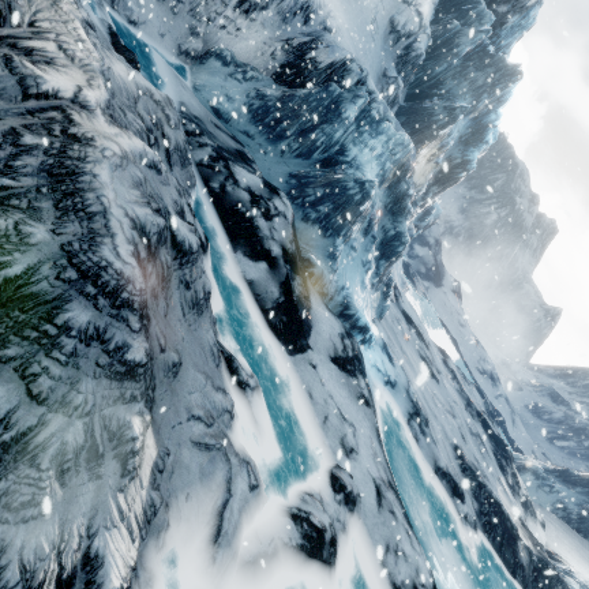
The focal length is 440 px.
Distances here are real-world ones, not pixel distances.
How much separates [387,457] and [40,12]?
531 inches

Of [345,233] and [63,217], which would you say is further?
[345,233]

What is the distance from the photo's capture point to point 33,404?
3515 millimetres

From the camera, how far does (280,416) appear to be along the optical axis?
9.25 m

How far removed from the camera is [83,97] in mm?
5269

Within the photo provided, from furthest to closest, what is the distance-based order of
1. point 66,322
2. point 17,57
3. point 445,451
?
point 445,451
point 17,57
point 66,322

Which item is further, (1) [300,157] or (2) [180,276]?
(1) [300,157]

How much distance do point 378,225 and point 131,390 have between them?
53.5 feet

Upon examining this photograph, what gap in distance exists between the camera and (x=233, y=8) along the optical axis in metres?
15.9

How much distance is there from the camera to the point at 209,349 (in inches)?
284

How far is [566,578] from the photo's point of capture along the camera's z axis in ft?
86.8

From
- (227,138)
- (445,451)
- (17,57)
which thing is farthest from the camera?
(445,451)

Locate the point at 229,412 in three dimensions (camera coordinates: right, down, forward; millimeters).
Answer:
(-1081, 1897, 7028)

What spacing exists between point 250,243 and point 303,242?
4477 millimetres

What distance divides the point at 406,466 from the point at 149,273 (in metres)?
12.9

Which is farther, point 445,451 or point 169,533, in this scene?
point 445,451

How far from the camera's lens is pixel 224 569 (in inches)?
219

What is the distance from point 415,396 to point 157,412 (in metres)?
15.7

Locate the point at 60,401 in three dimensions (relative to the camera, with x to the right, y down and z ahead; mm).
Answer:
(-2091, 953, 3689)

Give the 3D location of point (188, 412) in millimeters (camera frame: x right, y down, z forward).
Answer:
(-1489, 1628, 5956)

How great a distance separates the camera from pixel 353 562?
8.89 meters

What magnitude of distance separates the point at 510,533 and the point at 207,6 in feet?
82.9

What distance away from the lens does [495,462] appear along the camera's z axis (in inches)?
1175
